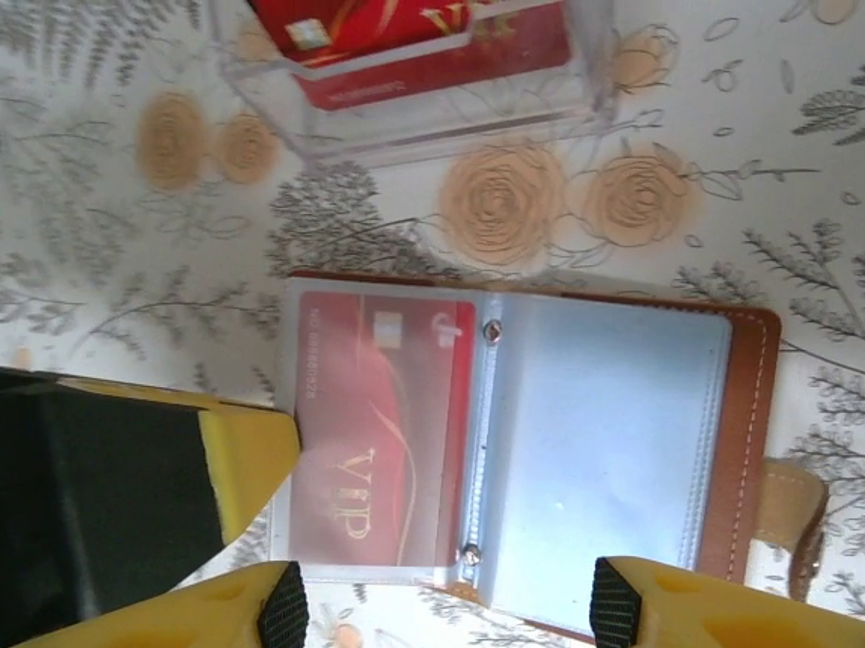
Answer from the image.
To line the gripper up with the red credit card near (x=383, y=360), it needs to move two centimetres to the left.
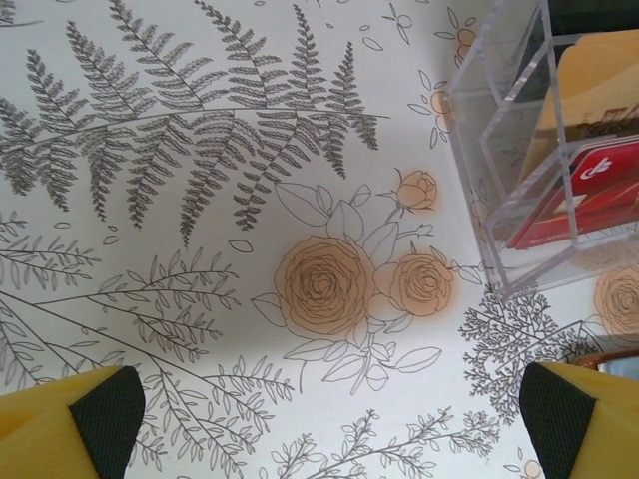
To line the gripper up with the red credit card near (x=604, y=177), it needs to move ten centimetres to the right.
